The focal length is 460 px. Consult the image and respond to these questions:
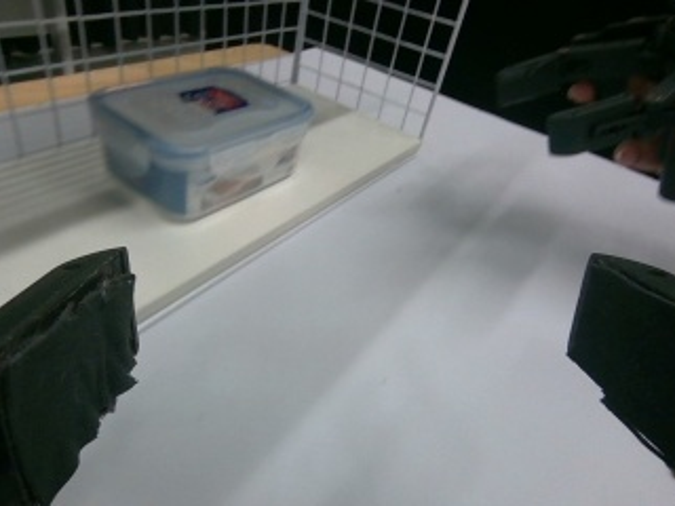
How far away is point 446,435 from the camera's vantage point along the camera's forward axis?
210 mm

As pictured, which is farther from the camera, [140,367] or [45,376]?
[140,367]

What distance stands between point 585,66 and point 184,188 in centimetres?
25.8

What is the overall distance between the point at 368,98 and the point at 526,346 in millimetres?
355

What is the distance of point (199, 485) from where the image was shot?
0.17 m

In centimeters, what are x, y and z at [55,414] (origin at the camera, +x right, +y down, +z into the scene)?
(-4.1, 2.3, 6.3)

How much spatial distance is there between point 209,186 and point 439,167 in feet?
0.79

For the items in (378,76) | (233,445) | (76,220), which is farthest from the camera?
(378,76)

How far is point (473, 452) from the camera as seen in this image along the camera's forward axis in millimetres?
206

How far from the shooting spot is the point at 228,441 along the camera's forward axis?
18.5cm

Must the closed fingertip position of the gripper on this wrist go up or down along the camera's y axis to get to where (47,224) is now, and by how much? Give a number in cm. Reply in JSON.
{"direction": "up", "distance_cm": 2.3}

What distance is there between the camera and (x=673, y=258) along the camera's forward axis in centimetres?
38.5

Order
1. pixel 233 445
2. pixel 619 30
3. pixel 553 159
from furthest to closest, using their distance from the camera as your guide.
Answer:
pixel 553 159 → pixel 619 30 → pixel 233 445

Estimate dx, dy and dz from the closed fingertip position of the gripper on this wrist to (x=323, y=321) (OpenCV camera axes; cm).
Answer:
(-1.1, 3.0, 13.5)

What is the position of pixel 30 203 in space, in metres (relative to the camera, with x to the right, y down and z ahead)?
(-0.176, -0.028, 0.251)

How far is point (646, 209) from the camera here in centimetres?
44.7

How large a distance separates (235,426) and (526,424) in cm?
13.8

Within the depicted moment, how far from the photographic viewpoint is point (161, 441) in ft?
0.59

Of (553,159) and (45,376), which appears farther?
(553,159)

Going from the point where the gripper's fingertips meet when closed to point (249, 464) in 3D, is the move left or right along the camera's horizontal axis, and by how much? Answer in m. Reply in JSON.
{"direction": "left", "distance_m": 0.038}

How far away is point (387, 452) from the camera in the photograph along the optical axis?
197 mm

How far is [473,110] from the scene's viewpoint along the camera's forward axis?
1.884 ft

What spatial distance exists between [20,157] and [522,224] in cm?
36.9

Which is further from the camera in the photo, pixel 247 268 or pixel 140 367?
pixel 247 268

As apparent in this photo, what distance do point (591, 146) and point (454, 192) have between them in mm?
149

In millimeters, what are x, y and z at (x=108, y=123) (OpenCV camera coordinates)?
(-128, -73, 248)

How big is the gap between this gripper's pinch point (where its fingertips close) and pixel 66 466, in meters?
0.07
